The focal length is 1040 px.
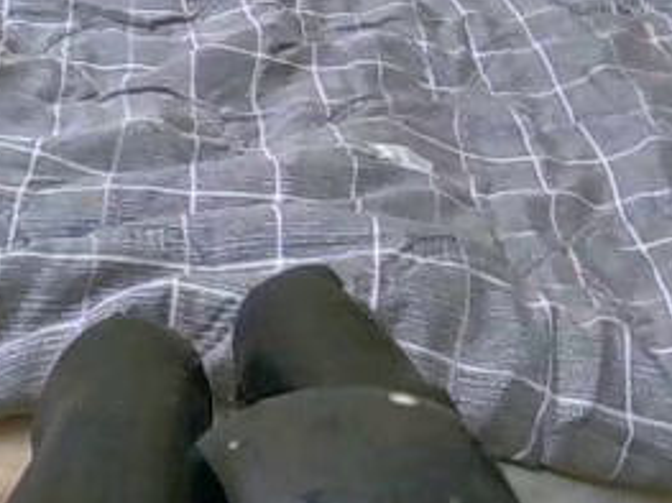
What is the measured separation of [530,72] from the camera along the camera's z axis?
0.626 metres

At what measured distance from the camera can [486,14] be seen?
0.680m

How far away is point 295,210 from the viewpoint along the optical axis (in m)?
0.423

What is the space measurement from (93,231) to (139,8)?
23.9 cm

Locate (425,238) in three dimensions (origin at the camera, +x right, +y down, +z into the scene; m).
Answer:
(0.033, -0.005, 0.417)

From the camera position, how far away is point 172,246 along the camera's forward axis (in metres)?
0.399

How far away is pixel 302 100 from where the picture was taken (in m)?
0.551

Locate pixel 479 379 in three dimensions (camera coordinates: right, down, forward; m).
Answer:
(0.050, 0.046, 0.389)

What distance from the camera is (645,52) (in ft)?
2.146

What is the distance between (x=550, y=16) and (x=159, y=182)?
0.325 m

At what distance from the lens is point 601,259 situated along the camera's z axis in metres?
0.480

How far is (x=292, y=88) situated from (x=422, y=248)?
18.3 cm

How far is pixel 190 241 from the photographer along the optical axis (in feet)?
1.319

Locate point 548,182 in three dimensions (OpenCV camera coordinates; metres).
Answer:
(0.099, -0.033, 0.531)

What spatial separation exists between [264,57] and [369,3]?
0.384 ft

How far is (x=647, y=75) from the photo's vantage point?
24.83 inches

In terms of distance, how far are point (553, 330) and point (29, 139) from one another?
0.794 ft
